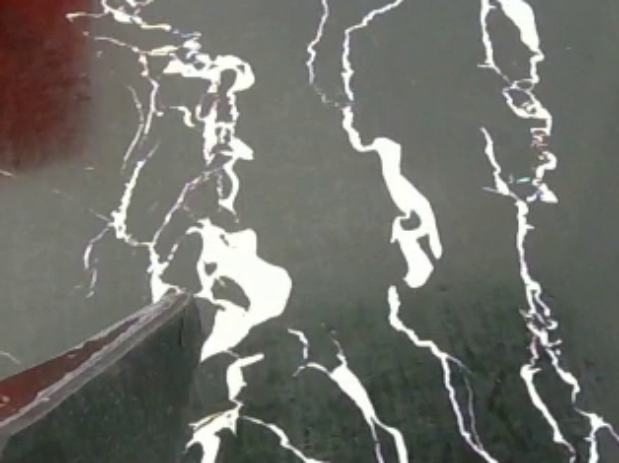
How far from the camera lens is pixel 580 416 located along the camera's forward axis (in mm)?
196

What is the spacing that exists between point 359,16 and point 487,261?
0.104 meters

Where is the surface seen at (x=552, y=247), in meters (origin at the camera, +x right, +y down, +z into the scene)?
(0.071, 0.005, 0.219)

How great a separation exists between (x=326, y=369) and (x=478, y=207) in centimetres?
6.6

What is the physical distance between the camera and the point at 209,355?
8.76 inches

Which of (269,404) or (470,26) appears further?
(470,26)

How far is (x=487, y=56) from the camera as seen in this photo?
0.834 feet

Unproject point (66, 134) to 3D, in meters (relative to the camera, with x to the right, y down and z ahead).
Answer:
(-0.079, -0.032, 0.267)

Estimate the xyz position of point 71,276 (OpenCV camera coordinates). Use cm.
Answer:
(-6.9, 1.3, 24.1)

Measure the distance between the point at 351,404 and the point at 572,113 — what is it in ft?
0.379

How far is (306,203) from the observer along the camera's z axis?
23.9 cm

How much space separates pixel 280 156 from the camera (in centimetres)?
24.9

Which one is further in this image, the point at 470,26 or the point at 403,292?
the point at 470,26

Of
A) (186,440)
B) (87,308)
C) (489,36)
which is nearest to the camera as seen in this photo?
(186,440)

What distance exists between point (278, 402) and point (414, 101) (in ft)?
0.346

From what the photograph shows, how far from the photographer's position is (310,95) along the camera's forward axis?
0.847ft

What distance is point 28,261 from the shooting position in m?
0.246

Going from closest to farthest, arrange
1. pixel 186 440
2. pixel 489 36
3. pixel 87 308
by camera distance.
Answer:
pixel 186 440 → pixel 87 308 → pixel 489 36

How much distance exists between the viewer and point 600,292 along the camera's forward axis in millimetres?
210

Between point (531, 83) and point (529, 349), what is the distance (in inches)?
3.61

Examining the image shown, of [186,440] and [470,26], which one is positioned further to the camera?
[470,26]

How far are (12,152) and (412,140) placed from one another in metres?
0.130

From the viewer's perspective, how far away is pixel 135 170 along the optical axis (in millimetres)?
255
